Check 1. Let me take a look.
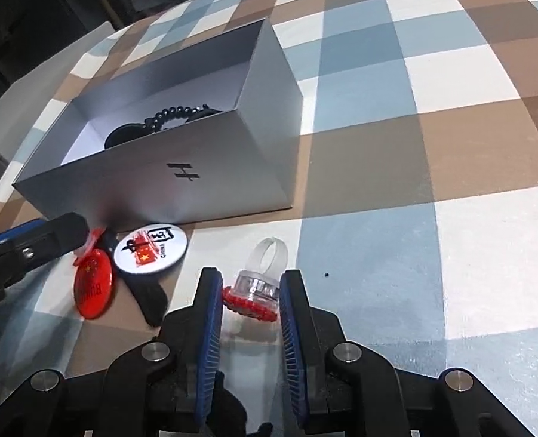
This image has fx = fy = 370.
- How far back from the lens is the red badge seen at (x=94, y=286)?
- 0.194m
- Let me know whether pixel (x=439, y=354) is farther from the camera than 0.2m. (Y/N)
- N
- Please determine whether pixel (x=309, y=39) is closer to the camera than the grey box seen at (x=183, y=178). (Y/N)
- N
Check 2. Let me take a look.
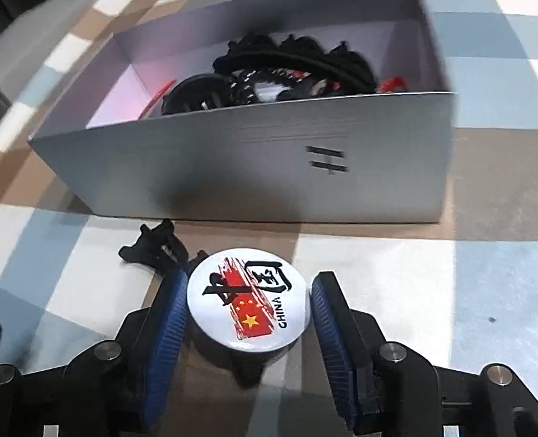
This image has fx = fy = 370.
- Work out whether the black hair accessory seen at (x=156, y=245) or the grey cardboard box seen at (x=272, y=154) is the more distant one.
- The black hair accessory
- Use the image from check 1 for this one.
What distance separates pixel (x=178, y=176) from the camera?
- 0.179m
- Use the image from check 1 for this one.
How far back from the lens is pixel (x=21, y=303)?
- 0.235m
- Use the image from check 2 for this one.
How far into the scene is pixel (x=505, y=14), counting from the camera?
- 0.200m
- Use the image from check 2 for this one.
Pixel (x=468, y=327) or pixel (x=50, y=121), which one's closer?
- Pixel (x=468, y=327)
